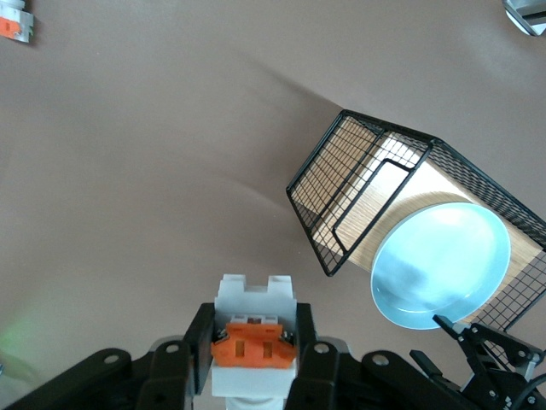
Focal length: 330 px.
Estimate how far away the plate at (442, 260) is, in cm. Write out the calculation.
Actual span ≈ 18.5 cm
Edge pixels: (371, 287), (509, 242)
Span in pixels = √((509 − 371)² + (287 − 242)²) = 145 px
Depth = focal length × actual span ÷ span in pixels = 330 × 18.5 ÷ 145 = 42.1 cm
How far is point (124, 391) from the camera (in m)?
0.105
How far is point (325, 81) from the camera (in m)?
0.485
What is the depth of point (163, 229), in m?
0.541
